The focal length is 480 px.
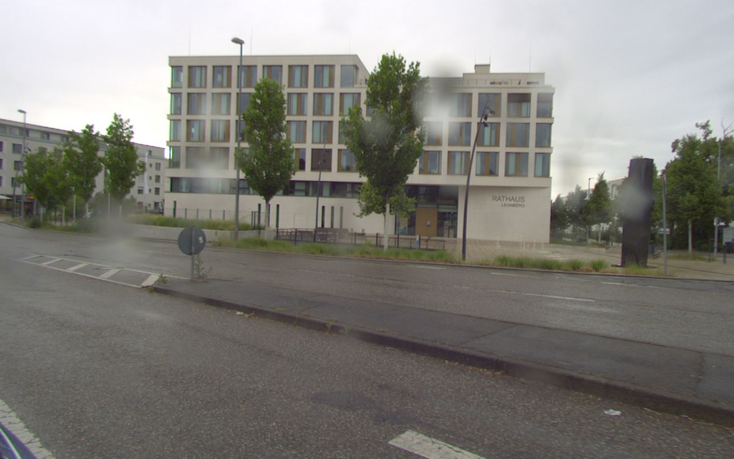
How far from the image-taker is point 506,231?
54.2 m

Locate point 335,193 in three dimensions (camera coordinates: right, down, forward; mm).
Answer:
(-3779, -4292, 58283)

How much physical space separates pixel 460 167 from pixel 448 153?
205cm

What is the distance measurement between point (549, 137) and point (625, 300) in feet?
156

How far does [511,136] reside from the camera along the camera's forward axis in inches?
2085

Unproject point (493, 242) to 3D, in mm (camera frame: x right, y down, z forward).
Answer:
(14580, 1446, 54380)

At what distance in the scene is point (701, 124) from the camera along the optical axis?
54724 mm

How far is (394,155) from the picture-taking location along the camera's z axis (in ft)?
61.4

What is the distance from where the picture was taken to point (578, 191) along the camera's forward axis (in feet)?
195

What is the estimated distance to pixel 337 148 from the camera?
56.7m

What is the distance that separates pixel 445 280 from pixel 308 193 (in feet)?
157

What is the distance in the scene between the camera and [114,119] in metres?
31.1

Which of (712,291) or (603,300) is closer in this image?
(603,300)

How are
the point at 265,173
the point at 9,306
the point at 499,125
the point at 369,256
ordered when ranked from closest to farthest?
the point at 9,306, the point at 369,256, the point at 265,173, the point at 499,125

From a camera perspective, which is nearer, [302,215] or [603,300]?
[603,300]

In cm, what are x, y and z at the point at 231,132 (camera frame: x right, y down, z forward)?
(-1660, -1165, 5931)

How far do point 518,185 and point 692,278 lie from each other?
135 feet

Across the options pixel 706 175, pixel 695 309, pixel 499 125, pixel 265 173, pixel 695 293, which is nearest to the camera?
pixel 695 309

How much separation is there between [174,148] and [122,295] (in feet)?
183

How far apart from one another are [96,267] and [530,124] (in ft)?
156

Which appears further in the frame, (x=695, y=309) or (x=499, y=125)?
(x=499, y=125)

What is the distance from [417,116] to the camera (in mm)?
18833

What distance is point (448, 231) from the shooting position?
186ft
